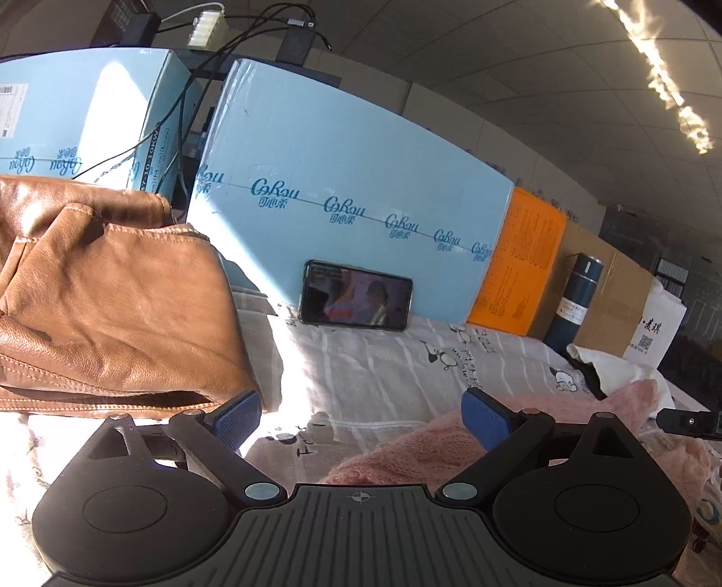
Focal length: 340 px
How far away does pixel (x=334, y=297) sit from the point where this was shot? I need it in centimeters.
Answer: Approx. 40.2 centimeters.
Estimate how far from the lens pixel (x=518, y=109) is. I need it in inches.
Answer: Approx. 124.6 inches.
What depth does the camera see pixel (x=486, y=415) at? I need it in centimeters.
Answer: Approx. 11.4 centimeters.
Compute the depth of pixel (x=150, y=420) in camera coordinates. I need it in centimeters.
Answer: Approx. 16.2 centimeters.
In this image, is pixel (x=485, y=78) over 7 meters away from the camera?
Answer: No.
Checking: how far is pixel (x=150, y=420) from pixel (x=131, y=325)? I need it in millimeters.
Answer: Approx. 58 millimeters.
